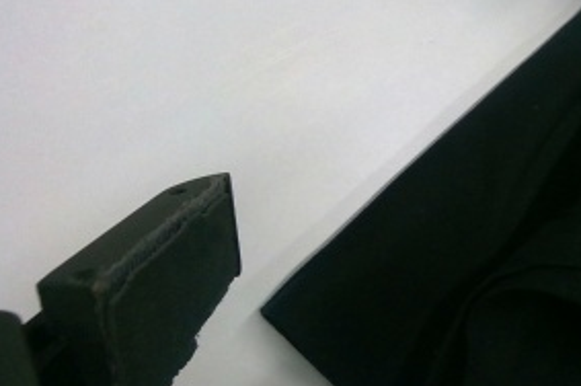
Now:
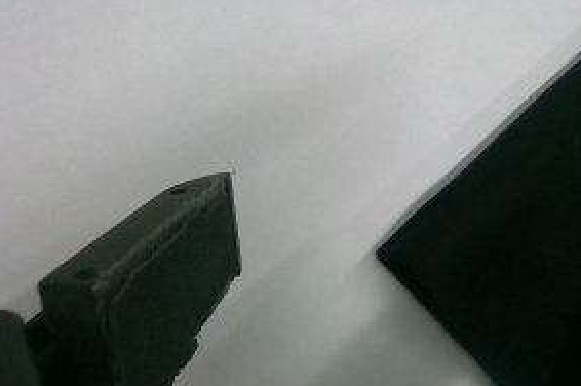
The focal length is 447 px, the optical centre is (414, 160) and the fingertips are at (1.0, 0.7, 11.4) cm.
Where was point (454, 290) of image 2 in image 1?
[321, 336]
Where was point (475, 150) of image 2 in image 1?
[345, 224]
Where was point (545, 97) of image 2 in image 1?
[403, 175]
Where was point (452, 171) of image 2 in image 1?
[324, 243]
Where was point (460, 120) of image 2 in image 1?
[335, 200]
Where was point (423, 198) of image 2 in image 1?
[300, 265]
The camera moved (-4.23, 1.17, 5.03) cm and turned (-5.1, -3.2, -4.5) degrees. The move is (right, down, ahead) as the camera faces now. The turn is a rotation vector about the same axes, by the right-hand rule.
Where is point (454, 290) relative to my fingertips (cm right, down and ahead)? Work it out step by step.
Same point in image 1: (321, 336)
Lens distortion: small
Corrected for the turn = (321, 336) rotated by (5.1, 3.2, 4.5) degrees = (338, 283)
Disparity in x = 338 - 454 = -116 px
Pixels from centre = 338 - 414 = -76 px
Depth = (focal length * move right - pixels from centre * move ahead) / disparity = (447 * (-4.23) - (-76) * 5.03) / (-116) = (-1890.81 - (-382.28)) / (-116) = -1508.53 / (-116) = 13.0 cm
Right of the camera = (x - centre x) * depth / focal length = (454 - 414) * 13.0 / 447 = 1.2 cm
Down from the camera = (y - centre y) * depth / focal length = (290 - 160) * 13.0 / 447 = 3.8 cm
From the fingertips = (right, down, depth) - fingertips = (1.2, 3.8, 13.0) - (1.0, 0.7, 11.4) = (0.2, 3.1, 1.6) cm
Between the fingers? no
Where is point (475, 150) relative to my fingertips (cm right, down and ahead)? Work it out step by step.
Same point in image 1: (345, 224)
Lens distortion: small
Corrected for the turn = (345, 224) rotated by (5.1, 3.2, 4.5) degrees = (368, 179)
Disparity in x = 368 - 475 = -107 px
Pixels from centre = 368 - 414 = -46 px
Depth = (focal length * move right - pixels from centre * move ahead) / disparity = (447 * (-4.23) - (-46) * 5.03) / (-107) = (-1890.81 - (-231.38)) / (-107) = -1659.43 / (-107) = 15.5 cm
Right of the camera = (x - centre x) * depth / focal length = (475 - 414) * 15.5 / 447 = 2.1 cm
Down from the camera = (y - centre y) * depth / focal length = (150 - 160) * 15.5 / 447 = -0.3 cm
From the fingertips = (right, down, depth) - fingertips = (2.1, -0.3, 15.5) - (1.0, 0.7, 11.4) = (1.1, -1.0, 4.1) cm
Between the fingers? no
